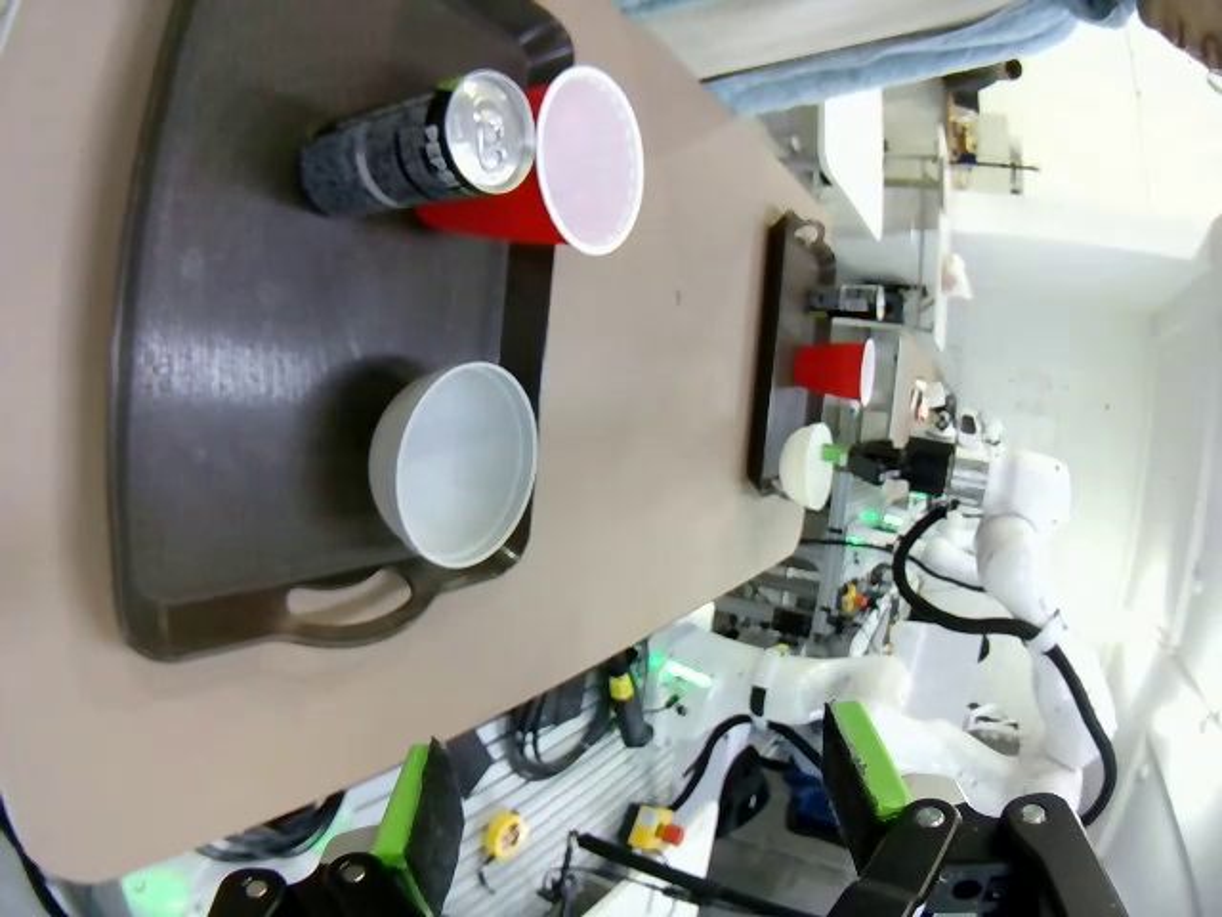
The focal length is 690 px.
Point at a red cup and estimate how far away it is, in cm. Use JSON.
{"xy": [837, 371], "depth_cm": 96.6}
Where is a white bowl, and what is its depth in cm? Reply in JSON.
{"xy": [455, 438], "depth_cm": 40.8}
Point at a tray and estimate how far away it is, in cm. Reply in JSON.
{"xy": [273, 323], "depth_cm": 30.5}
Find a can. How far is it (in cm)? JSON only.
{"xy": [455, 142], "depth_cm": 24.1}
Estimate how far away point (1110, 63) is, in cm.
316.7
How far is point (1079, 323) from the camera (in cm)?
414.1
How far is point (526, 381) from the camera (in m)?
0.46
